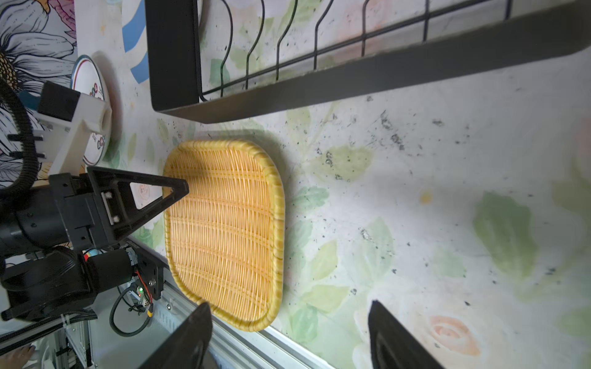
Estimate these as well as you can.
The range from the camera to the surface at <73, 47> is 50.1 cm.
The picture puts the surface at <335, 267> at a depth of 19.4 cm.
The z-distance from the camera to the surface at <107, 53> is 39.1 cm.
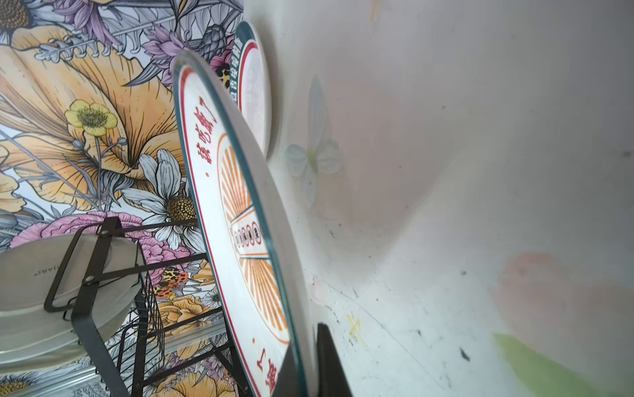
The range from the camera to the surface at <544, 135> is 7.9 cm.
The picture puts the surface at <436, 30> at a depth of 10.5 cm.
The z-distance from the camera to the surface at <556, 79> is 7.5 cm.
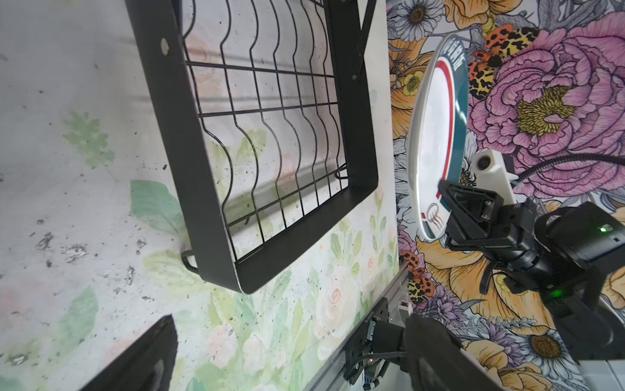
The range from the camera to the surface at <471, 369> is 7.2 cm.
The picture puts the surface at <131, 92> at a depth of 16.6 cm.
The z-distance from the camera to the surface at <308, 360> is 34.6 cm.
